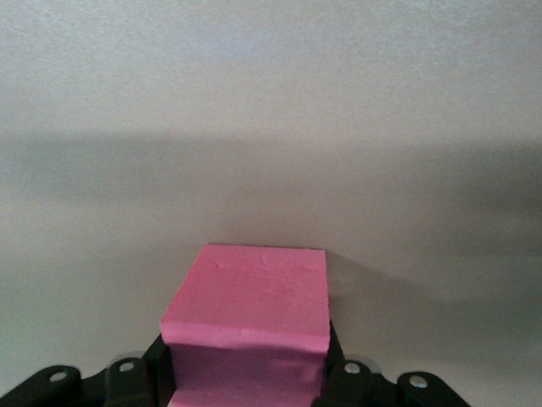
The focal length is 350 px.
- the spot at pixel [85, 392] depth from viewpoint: 11 cm
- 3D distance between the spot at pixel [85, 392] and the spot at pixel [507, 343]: 19 cm
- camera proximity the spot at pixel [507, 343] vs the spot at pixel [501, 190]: the spot at pixel [501, 190]
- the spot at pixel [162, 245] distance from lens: 18 cm
